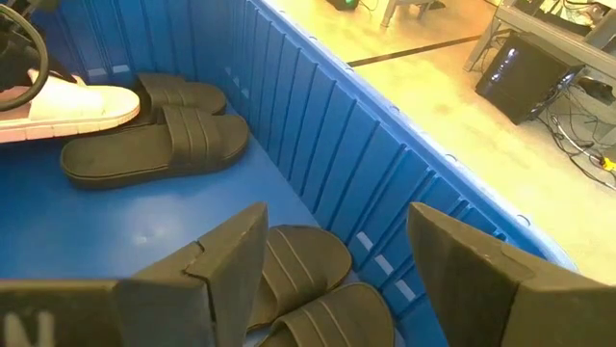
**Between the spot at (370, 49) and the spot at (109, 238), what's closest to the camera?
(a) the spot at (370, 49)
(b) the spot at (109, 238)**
(b) the spot at (109, 238)

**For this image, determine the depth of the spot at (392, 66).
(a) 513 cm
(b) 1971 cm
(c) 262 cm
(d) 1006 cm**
(c) 262 cm

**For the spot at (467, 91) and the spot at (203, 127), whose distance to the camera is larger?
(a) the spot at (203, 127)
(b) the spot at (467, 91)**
(b) the spot at (467, 91)

